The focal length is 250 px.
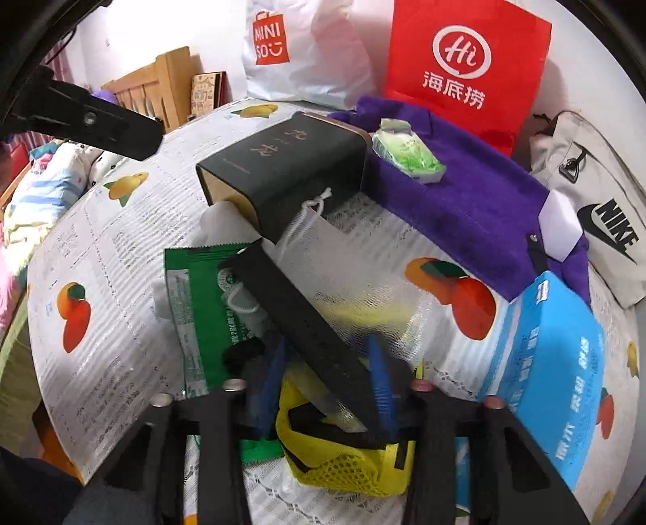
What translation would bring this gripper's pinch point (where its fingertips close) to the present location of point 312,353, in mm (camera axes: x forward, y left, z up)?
(-23, 8, 2)

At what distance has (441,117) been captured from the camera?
29.3 cm

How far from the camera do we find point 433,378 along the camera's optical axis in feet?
0.459

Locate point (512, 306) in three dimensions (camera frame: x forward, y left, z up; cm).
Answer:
(15.7, -14.7, -2.5)

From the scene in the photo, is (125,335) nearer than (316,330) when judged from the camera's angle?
No

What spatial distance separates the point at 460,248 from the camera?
18.2 cm

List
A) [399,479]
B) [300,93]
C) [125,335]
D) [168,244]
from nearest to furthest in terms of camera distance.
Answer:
[399,479] < [125,335] < [168,244] < [300,93]

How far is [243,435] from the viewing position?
0.064m

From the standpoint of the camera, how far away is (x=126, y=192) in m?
0.226

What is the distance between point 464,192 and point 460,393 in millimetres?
212

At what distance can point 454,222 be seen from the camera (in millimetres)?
175

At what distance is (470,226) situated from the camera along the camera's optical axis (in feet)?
0.547

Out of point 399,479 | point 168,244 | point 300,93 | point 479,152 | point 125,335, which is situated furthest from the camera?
point 300,93

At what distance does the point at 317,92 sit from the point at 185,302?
1.206ft

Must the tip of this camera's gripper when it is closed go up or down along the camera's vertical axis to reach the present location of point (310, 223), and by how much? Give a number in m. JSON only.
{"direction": "up", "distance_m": 0.069}

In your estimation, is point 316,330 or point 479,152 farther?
point 479,152

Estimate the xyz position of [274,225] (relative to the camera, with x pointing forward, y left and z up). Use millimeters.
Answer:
(153, 34, 31)

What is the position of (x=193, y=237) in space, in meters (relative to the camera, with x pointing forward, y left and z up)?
(0.189, 0.115, 0.032)

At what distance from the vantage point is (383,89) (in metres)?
0.325

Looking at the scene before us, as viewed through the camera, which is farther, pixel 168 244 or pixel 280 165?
pixel 168 244

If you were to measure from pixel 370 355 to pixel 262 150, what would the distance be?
0.484ft

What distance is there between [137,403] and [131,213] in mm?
201

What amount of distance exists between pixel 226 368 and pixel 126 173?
13.20 inches

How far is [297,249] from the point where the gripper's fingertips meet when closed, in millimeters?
56

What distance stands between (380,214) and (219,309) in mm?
155

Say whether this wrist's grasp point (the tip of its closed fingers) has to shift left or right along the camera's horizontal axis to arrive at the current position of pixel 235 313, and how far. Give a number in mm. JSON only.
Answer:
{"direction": "left", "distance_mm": 50}

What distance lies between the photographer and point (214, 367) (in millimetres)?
110
